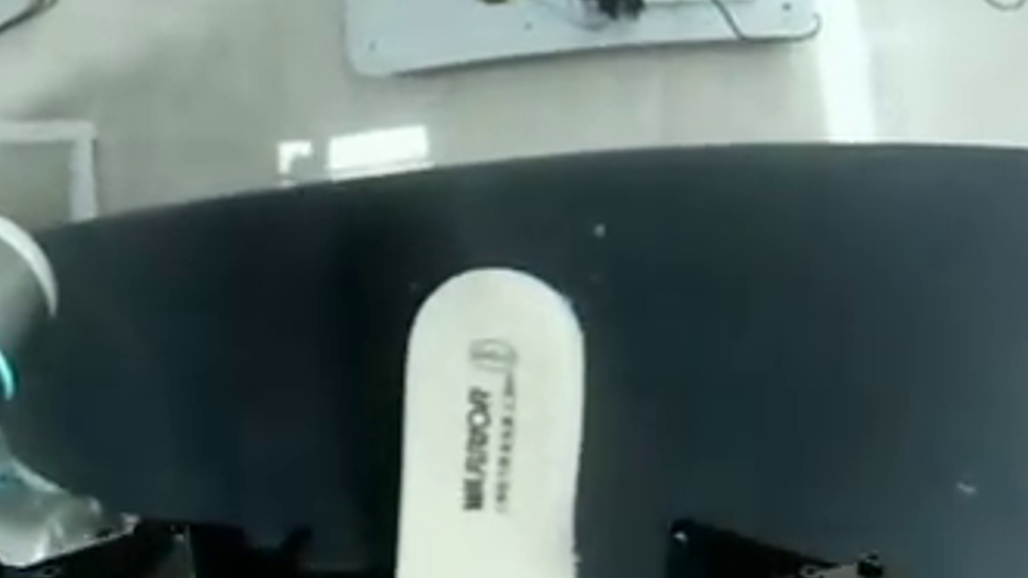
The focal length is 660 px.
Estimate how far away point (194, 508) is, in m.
0.541
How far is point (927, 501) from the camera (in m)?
0.316
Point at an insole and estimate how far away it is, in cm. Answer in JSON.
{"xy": [492, 349], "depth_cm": 23.6}
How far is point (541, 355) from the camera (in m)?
0.232
